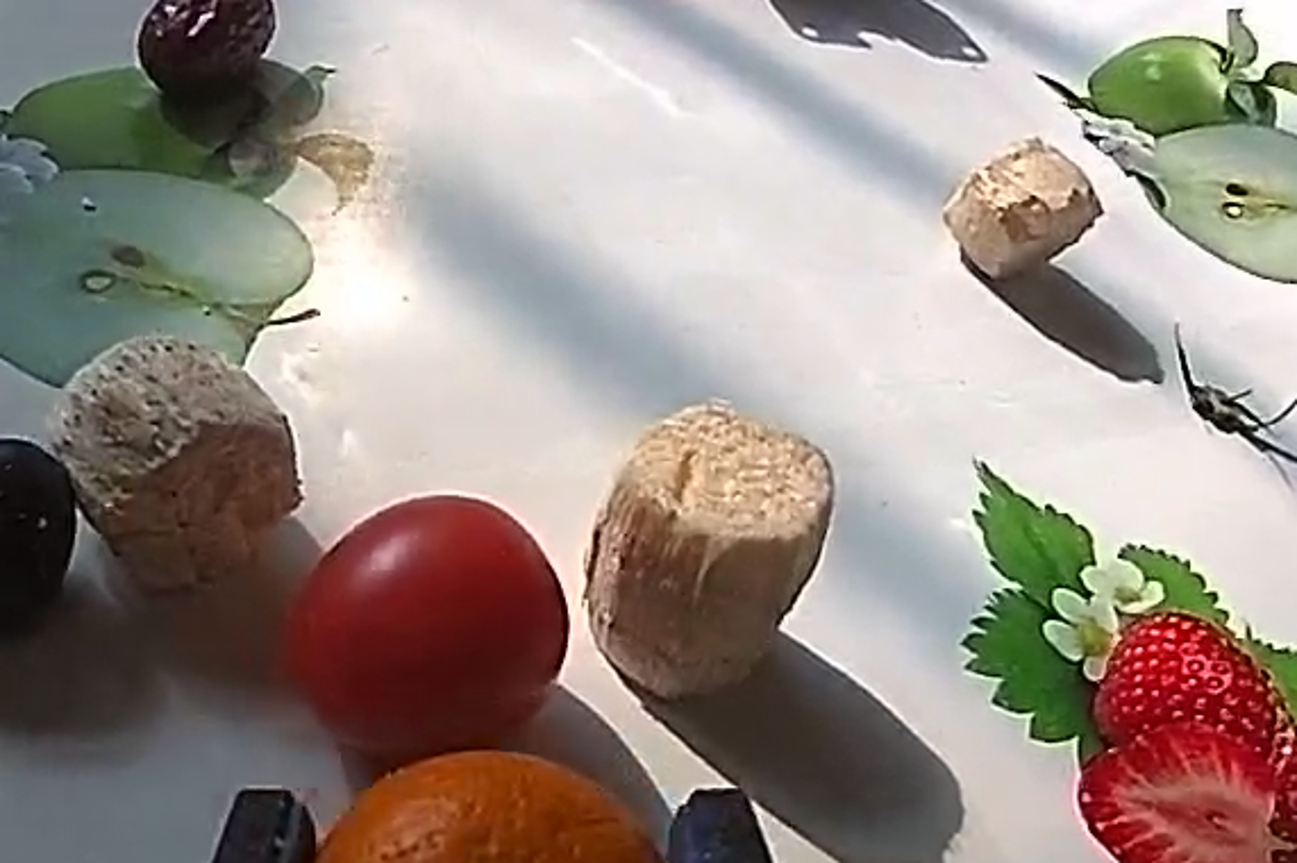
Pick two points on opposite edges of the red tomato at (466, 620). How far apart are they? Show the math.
Actual span ≈ 3.3 cm
Endpoints: (281, 655), (567, 601)
Span in the image = √((567 − 281)² + (655 − 601)²) = 291 px
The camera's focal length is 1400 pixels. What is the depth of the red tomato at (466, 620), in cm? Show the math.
Depth = focal length × actual span ÷ span in the image = 1400 × 3.3 ÷ 291 = 15.9 cm
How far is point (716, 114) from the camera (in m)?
0.29
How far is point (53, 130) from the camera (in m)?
0.24
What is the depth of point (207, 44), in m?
0.24
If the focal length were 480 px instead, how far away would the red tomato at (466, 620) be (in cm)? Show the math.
Depth = focal length × actual span ÷ span in the image = 480 × 3.3 ÷ 291 = 5.4 cm
